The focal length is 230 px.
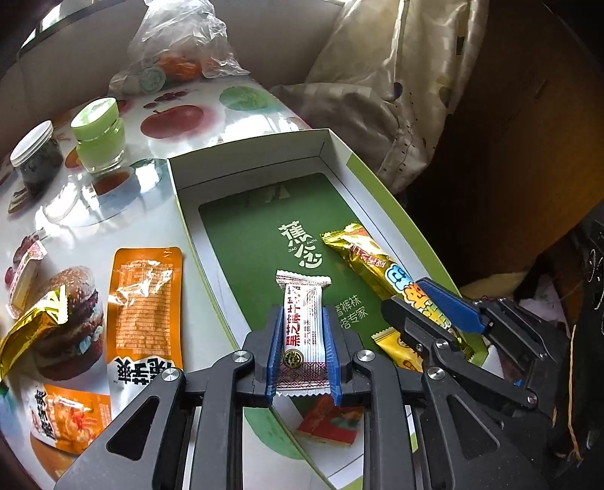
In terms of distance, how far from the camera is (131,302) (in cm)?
11.5

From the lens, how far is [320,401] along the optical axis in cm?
11.5

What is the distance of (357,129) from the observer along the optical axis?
1.490 ft

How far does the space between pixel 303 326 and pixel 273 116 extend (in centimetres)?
25.5

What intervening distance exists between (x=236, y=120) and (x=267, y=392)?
0.896 feet

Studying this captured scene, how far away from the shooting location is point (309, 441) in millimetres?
106

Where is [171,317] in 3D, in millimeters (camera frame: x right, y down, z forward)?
(-77, 39, 121)

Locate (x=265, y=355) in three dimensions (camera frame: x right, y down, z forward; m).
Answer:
(-0.013, 0.038, 0.080)

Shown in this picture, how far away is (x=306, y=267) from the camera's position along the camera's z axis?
6.34 inches

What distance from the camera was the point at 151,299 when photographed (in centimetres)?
12.1

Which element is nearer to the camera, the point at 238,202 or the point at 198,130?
the point at 238,202

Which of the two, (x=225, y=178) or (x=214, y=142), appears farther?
(x=214, y=142)

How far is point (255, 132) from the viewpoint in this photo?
0.230 metres

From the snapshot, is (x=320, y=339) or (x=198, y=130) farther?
(x=198, y=130)

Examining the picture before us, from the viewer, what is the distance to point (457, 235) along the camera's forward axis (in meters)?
0.708

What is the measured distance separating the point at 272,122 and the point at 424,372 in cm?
28.2

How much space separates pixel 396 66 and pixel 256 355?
534mm

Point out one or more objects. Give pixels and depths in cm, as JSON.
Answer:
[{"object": "yellow packet", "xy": [396, 347], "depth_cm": 13.3}, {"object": "open white-and-green cardboard box", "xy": [340, 151], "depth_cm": 19.5}, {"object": "orange plastic snack pouch", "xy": [145, 302], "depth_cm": 11.9}]
